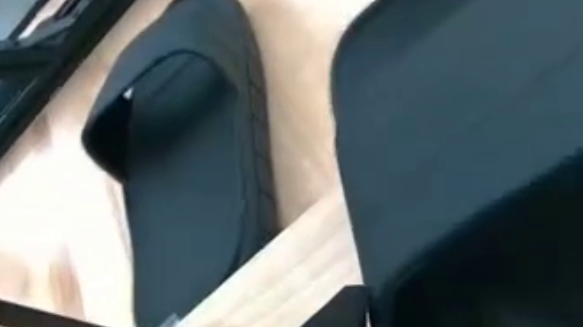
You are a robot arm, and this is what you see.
(1) How far left or right of the fingertips is the black slide @ 177,129? (Unit: mm) Leave out the unit. Use signs: + is left.
Solution: +111
(2) Determine the axial distance between the fingertips and the black slide @ 177,129. (Unit: mm) Leave out the unit.
Solution: 208
